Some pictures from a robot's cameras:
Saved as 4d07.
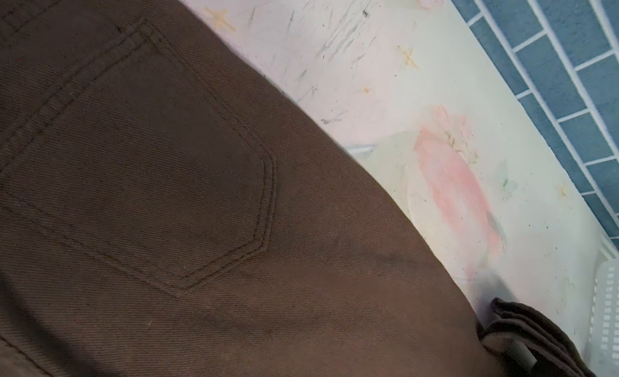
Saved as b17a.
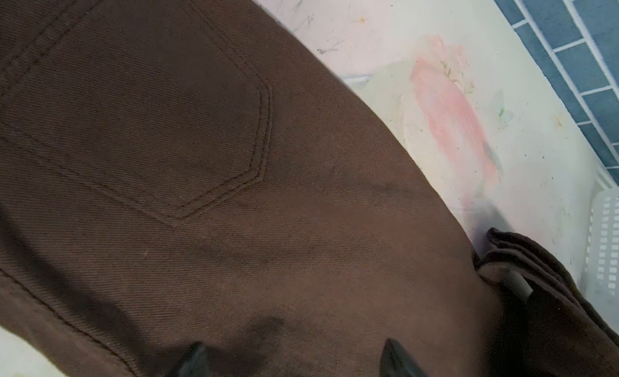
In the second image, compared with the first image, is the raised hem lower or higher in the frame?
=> higher
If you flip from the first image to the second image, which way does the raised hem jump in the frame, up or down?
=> up
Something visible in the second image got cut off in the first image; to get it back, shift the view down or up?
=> down
